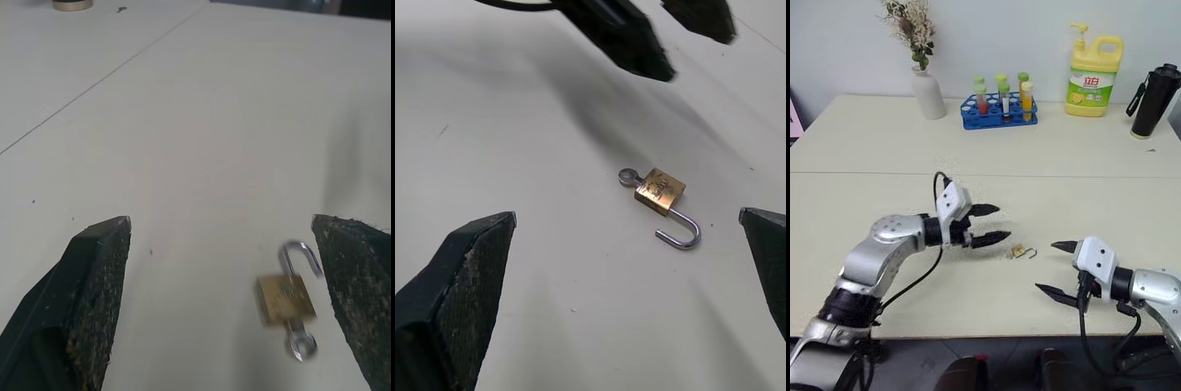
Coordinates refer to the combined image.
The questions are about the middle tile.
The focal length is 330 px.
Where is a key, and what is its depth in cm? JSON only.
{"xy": [628, 177], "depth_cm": 21.1}
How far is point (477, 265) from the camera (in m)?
0.073
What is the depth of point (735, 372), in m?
0.141
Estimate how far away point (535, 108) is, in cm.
24.4
